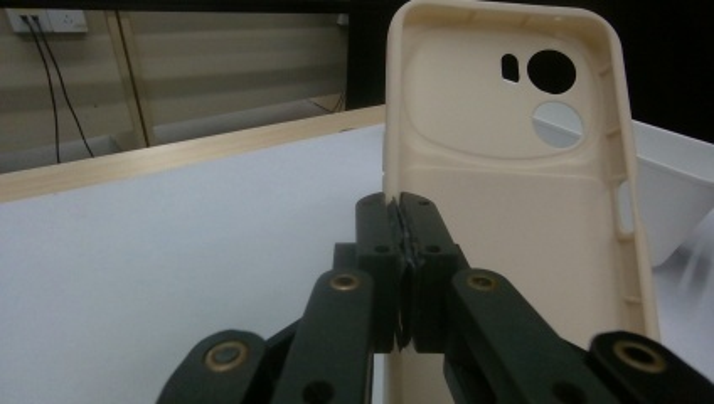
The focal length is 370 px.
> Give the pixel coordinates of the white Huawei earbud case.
can't see any white Huawei earbud case
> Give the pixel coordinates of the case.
(x=514, y=169)
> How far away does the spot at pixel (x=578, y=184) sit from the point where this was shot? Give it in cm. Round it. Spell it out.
twelve centimetres
